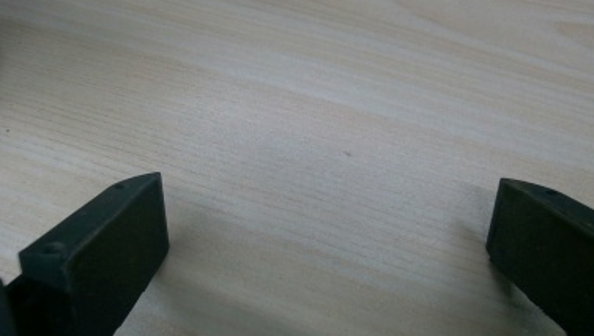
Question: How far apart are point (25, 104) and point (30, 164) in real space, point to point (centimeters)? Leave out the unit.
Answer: 1.9

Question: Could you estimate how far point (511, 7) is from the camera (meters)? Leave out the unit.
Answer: 0.105

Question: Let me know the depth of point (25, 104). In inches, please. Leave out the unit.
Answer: 3.4

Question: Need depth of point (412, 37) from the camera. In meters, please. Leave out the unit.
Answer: 0.098

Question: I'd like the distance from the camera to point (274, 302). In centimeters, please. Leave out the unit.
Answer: 6.5

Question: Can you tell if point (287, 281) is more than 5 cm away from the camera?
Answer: yes

